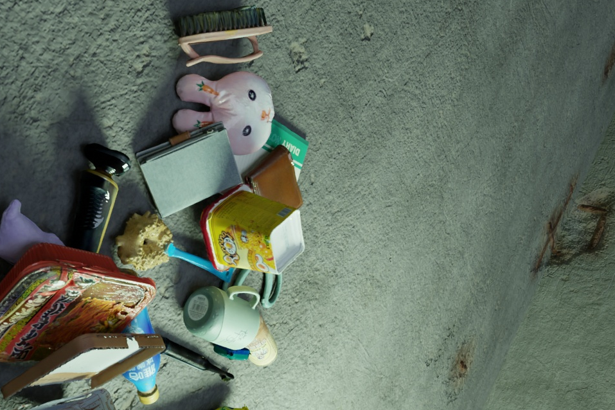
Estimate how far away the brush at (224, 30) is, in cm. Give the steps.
Opposite edges: (178, 44), (272, 29)
Real size parallel to the image plane ≈ 13.1 cm
Apparent size = √((272 − 178)² + (44 − 29)²) = 95 px
Focal length ≈ 590 px
Depth = focal length × real size / apparent size = 590 × 13.1 / 95 = 81.4 cm
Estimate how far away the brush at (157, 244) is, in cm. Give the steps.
Opposite edges: (134, 213), (229, 282)
Real size parallel to the image plane ≈ 17.4 cm
Apparent size = √((229 − 134)² + (282 − 213)²) = 117 px
Depth = focal length × real size / apparent size = 590 × 17.4 / 117 = 87.7 cm
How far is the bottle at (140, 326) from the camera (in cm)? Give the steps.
Opposite edges: (137, 274), (139, 399)
Real size parallel to the image plane ≈ 17.8 cm
Apparent size = √((139 − 137)² + (399 − 274)²) = 125 px
Depth = focal length × real size / apparent size = 590 × 17.8 / 125 = 84.0 cm
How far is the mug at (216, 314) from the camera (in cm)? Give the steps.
Opposite edges: (182, 316), (260, 316)
Real size parallel to the image plane ≈ 12.4 cm
Apparent size = 260 − 182 = 78 px
Depth = focal length × real size / apparent size = 590 × 12.4 / 78 = 93.8 cm
